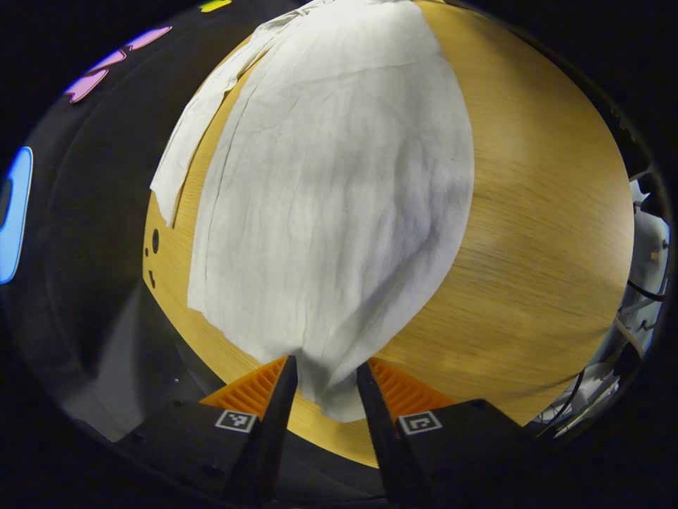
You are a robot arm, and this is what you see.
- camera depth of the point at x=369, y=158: 13 centimeters
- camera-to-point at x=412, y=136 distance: 11 centimeters
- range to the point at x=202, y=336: 24 centimeters
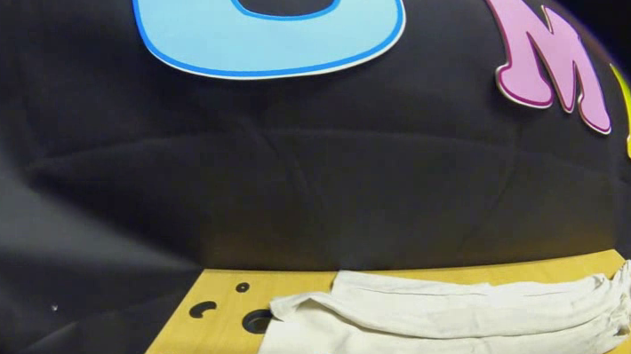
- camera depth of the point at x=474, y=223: 39 centimeters
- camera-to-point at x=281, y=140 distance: 33 centimeters
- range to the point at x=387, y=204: 38 centimeters
